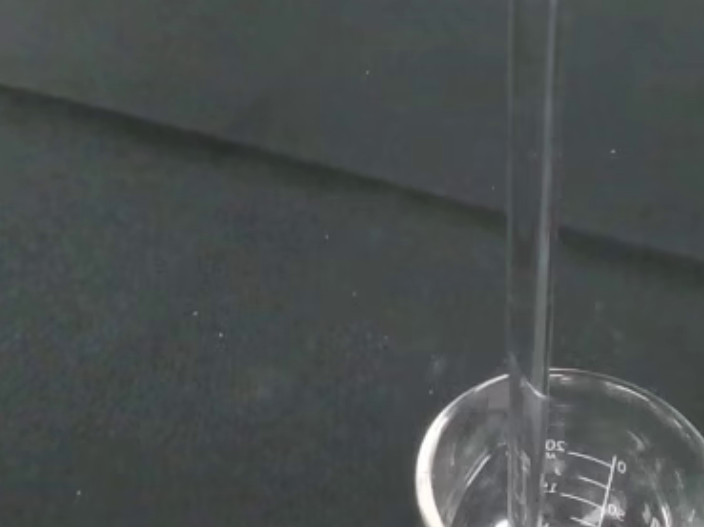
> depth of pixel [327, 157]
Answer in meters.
About 0.502 metres.
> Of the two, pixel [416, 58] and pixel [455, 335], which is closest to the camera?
Pixel [455, 335].
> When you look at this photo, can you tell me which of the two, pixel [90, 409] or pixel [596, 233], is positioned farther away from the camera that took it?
Pixel [596, 233].
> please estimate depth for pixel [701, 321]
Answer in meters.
About 0.427 metres.
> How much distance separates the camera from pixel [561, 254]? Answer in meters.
About 0.455 metres.
